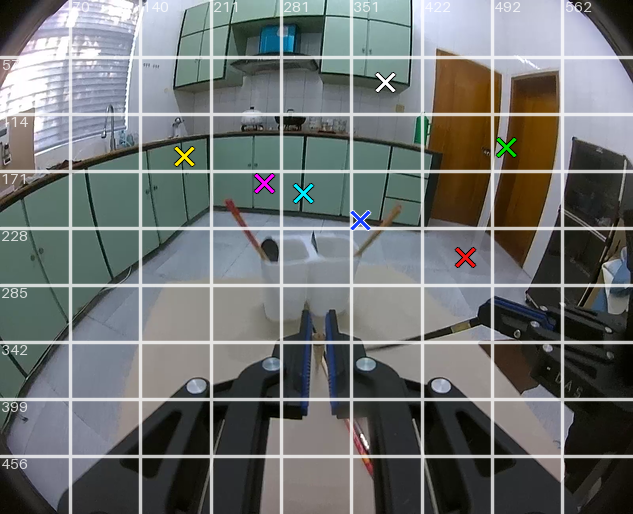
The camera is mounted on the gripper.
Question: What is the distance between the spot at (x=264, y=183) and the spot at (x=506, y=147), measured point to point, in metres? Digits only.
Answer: 2.66

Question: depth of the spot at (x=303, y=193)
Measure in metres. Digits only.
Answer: 2.09

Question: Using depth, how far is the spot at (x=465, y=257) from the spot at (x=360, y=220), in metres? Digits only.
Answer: 1.00

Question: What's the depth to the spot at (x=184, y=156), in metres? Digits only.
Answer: 1.61

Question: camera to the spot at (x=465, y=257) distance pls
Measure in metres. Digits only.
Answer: 1.78

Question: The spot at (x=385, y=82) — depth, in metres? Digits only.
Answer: 1.64

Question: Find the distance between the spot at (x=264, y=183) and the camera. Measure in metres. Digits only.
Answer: 2.08

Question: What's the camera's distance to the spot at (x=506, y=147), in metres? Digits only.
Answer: 1.88

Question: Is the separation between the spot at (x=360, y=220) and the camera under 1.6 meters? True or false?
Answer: false

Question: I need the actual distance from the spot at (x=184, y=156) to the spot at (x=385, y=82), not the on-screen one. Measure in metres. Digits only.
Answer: 1.80

